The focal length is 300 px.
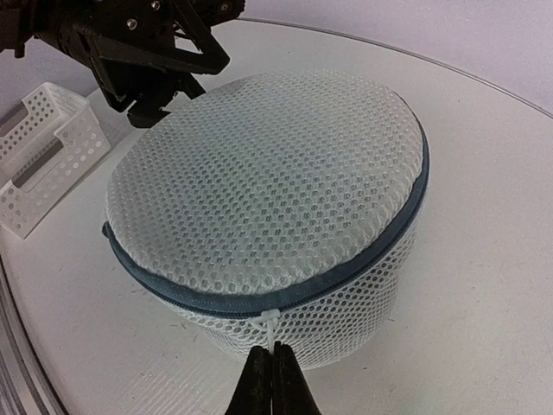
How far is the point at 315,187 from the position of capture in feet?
0.35

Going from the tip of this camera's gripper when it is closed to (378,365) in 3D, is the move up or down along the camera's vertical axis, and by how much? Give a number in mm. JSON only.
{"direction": "down", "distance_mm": 67}

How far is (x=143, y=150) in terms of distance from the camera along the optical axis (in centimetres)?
14.6

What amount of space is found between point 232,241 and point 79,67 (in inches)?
24.86

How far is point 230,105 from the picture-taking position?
0.15m

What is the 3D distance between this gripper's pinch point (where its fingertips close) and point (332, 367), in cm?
13.1

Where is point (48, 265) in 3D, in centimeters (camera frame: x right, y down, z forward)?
(-26.6, 6.9, 28.3)

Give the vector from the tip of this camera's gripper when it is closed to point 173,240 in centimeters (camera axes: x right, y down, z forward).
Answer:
(-3.6, -3.9, 1.0)

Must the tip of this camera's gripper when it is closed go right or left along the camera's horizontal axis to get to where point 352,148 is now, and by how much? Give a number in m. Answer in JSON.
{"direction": "right", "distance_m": 0.032}

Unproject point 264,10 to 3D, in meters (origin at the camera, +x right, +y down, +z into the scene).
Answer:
(-0.015, -0.507, 0.649)

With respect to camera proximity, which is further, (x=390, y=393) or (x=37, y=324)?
(x=37, y=324)

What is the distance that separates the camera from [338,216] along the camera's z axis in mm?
96

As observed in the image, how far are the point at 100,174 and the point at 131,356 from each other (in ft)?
0.84

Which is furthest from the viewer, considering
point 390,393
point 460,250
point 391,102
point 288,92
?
point 460,250

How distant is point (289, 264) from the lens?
0.09 meters

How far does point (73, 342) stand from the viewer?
22.6 centimetres

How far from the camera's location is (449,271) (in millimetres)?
225

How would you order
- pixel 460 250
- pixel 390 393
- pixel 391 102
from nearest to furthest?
pixel 391 102 → pixel 390 393 → pixel 460 250

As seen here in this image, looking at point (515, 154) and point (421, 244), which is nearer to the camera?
point (421, 244)

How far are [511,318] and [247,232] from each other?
9.87 inches

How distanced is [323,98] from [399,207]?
0.241 ft

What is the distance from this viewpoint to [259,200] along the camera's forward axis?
10.8cm

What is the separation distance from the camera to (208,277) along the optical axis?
0.09 meters

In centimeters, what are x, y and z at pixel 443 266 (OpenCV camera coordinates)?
(15.3, 5.2, 22.9)

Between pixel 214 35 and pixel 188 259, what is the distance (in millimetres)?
670

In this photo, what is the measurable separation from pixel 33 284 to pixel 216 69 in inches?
12.87

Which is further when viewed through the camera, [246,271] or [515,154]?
[515,154]
